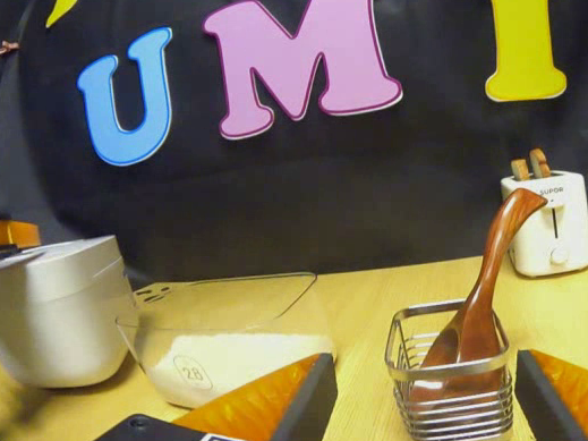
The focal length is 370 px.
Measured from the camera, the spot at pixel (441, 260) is 69.8 centimeters away.
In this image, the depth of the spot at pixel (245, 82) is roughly 65.9 centimeters.
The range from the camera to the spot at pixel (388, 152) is 64.5 centimeters.
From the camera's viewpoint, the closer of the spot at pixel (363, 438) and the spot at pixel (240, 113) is the spot at pixel (363, 438).
